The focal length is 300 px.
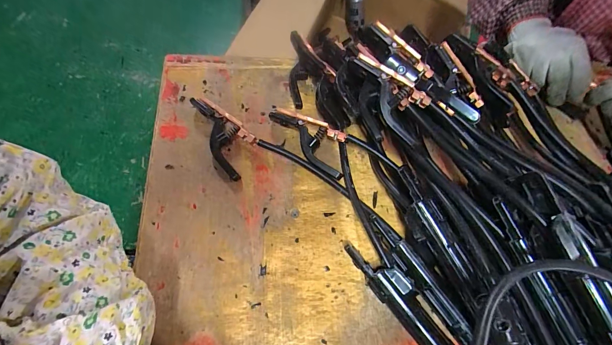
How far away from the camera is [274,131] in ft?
1.292

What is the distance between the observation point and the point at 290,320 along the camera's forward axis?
315 millimetres

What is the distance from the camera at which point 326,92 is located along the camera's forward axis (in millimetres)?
380

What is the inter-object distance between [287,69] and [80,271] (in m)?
0.327

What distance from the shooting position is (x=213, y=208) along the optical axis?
1.147ft

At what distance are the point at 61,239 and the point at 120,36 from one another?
4.280ft

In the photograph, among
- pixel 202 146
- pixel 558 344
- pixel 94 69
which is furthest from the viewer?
pixel 94 69

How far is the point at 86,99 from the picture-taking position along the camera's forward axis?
1172 millimetres

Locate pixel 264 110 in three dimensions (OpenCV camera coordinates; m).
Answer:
(-0.054, -0.082, 0.400)

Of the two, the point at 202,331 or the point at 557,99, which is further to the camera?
the point at 557,99

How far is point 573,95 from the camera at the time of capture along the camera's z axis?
0.409 meters

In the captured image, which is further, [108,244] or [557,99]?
[557,99]

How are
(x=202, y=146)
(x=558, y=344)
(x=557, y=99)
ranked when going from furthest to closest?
(x=557, y=99) → (x=202, y=146) → (x=558, y=344)

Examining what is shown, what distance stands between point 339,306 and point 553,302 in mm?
190

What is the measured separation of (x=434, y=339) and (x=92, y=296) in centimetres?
30.2

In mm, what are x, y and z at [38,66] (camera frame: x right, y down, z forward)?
(-1031, -408, 1163)

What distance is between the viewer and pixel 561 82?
40.8 centimetres

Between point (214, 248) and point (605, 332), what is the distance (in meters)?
0.355

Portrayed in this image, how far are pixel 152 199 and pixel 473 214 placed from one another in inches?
13.59

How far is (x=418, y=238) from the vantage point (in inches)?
12.44

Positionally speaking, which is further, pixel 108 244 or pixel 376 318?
pixel 376 318

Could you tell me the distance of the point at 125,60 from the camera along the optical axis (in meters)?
1.220

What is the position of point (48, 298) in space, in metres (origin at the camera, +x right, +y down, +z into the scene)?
(-0.188, 0.092, 0.222)
